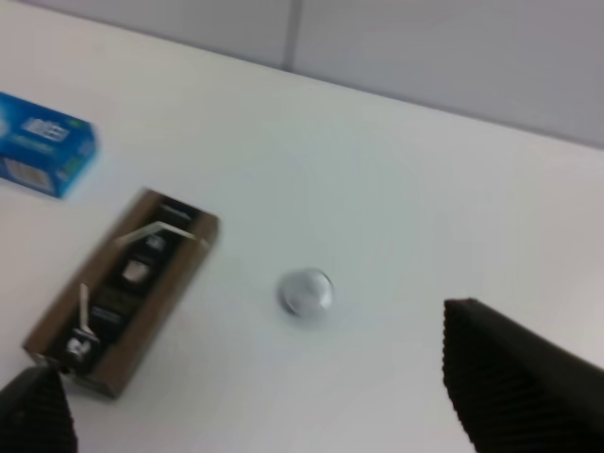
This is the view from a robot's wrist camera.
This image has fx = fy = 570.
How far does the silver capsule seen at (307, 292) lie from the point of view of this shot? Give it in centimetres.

40 cm.

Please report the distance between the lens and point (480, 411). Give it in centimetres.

11 cm.

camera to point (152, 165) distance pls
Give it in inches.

19 in.

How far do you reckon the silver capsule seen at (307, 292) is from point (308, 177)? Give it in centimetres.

13 cm.

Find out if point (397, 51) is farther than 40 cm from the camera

Yes.

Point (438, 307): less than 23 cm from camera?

No.

